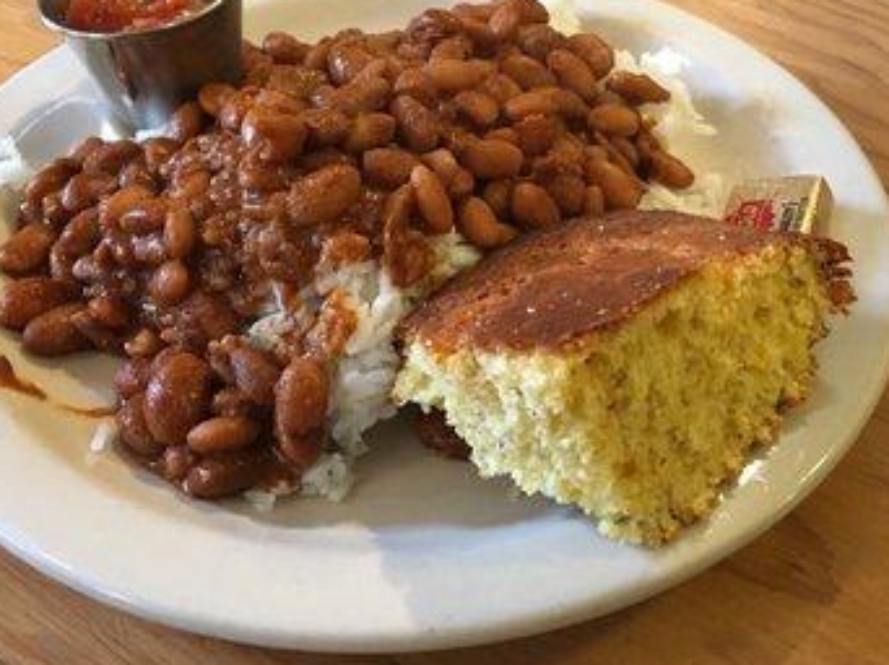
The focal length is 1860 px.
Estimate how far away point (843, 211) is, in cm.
45.9
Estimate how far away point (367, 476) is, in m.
0.43
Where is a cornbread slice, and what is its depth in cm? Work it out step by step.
Location: (627, 357)
Edges: (399, 398), (851, 300)
Size in pixels = sqrt((851 - 399)^2 + (398 - 300)^2) = 463 px
True size ≈ 9.9 cm
Depth = focal length * true size / size in pixels = 1860 * 9.9 / 463 = 39.8 cm
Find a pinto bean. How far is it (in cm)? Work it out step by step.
Location: (175, 396)
Edges: (165, 442), (185, 354)
Size in pixels = sqrt((185 - 165)^2 + (442 - 354)^2) = 90 px
True size ≈ 2.1 cm
Depth = focal length * true size / size in pixels = 1860 * 2.1 / 90 = 43.4 cm
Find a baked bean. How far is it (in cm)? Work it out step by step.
Location: (300, 409)
Edges: (295, 463), (308, 359)
Size in pixels = sqrt((308 - 295)^2 + (463 - 359)^2) = 105 px
True size ≈ 2.4 cm
Depth = focal length * true size / size in pixels = 1860 * 2.4 / 105 = 42.5 cm
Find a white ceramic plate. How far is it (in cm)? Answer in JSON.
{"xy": [404, 497], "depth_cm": 42.4}
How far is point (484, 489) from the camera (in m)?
0.42
